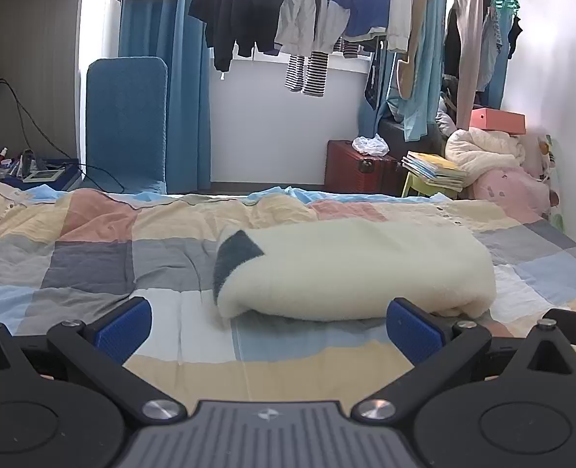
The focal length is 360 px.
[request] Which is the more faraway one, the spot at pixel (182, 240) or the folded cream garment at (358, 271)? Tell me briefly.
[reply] The spot at pixel (182, 240) is more distant.
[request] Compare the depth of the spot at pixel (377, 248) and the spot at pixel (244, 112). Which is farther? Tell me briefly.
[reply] The spot at pixel (244, 112) is further away.
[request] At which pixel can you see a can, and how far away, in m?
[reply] I'd need a view that shows the can, and this one doesn't.
